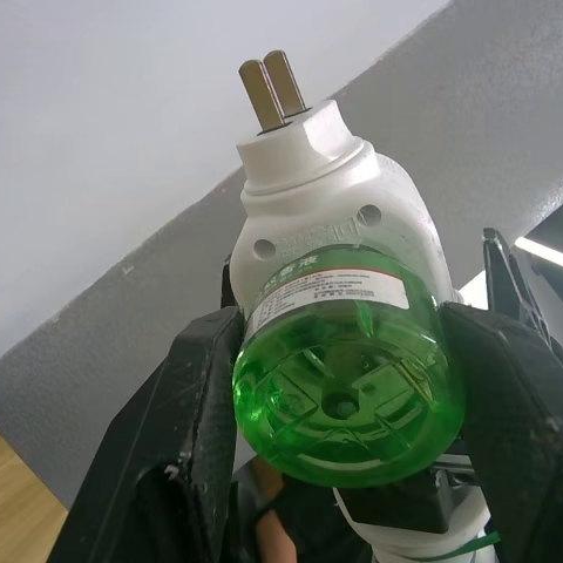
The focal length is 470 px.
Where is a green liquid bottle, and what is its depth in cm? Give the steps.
Position in the image: (347, 389)
Opposite edges: (300, 258), (377, 485)
Size in the image = √((377 - 300)² + (485 - 258)²) = 240 px
Actual size ≈ 4.7 cm
Depth = focal length × actual size / size in the image = 470 × 4.7 / 240 = 9.2 cm
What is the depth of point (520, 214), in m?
0.681
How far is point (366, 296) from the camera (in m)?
0.083
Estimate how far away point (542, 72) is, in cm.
64.2
